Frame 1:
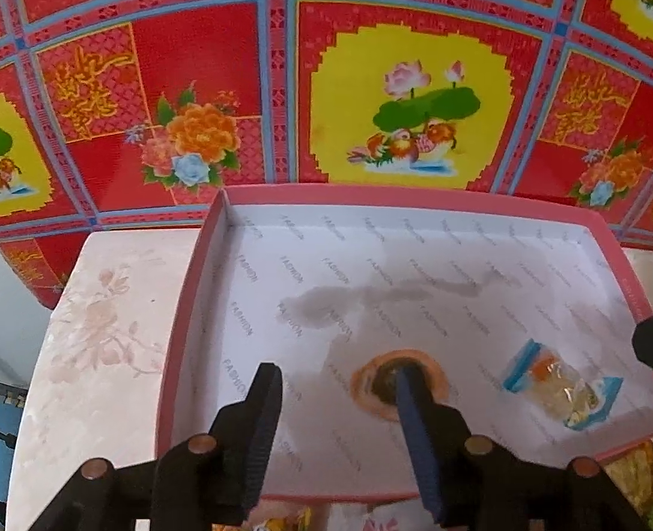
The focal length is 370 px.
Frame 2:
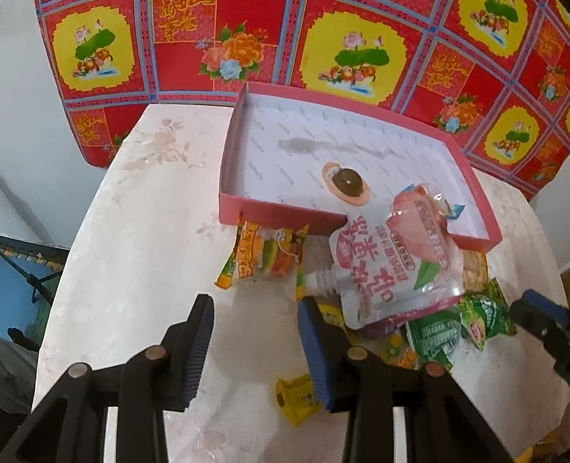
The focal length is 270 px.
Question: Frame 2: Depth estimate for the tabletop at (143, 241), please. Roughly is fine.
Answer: Close to 0.17 metres.

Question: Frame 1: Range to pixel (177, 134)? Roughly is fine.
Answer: Looks like 0.19 metres.

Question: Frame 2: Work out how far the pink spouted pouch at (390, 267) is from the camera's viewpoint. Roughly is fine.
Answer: Approximately 0.14 metres.

